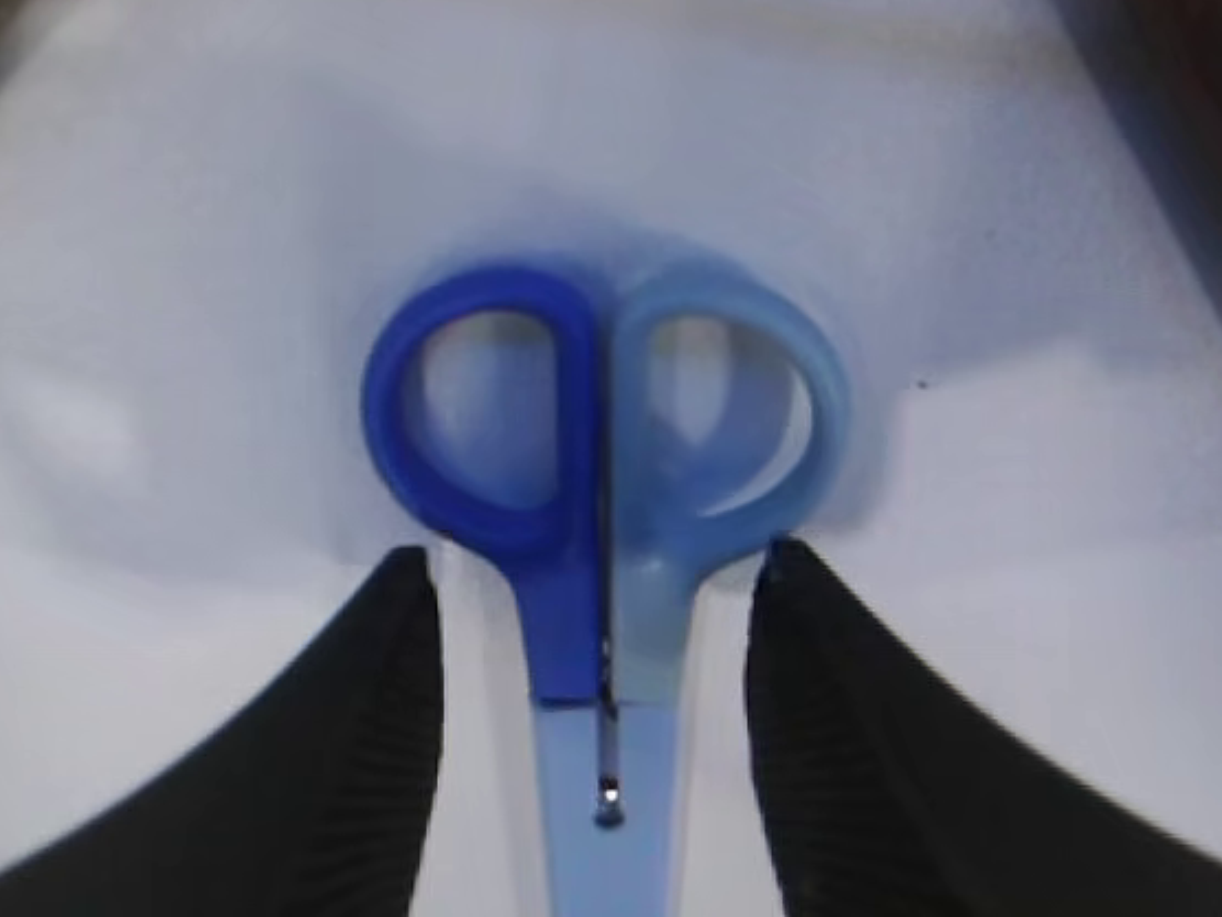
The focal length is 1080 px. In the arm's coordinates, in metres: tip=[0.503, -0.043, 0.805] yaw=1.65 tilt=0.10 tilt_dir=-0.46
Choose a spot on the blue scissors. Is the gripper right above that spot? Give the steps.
Blue scissors: pixel (605, 599)
Going straight down, the gripper lands at: (589, 549)
Offset right in the image ≈ 0.002 m
Offset up in the image ≈ -0.006 m
Image right, in the arm's axes = (cos(yaw), sin(yaw)) = (cos(1.65), sin(1.65)) = (-0.079, 0.997)
Image up, in the arm's axes = (-sin(yaw), cos(yaw)) = (-0.997, -0.079)
Move = offset right × image right + offset up × image up = 0.002 × (-0.079, 0.997) + (-0.006) × (-0.997, -0.079) = (0.006, 0.002) m
Goal = tip + move = (0.503, -0.043) + (0.006, 0.002) = (0.509, -0.041) m
Length of the move = √(0.006² + 0.002²) = 0.006 m
Lined up (within 0.02 m)? 0.006 < 0.02, so yes
